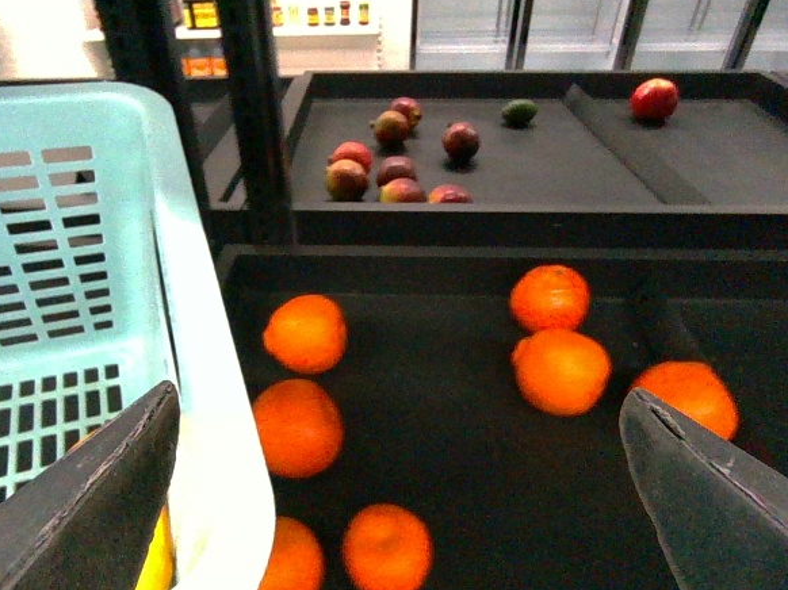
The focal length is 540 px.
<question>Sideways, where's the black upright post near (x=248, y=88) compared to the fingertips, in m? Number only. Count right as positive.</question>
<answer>-0.088</answer>
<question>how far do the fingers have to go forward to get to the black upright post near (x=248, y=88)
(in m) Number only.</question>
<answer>0.342</answer>
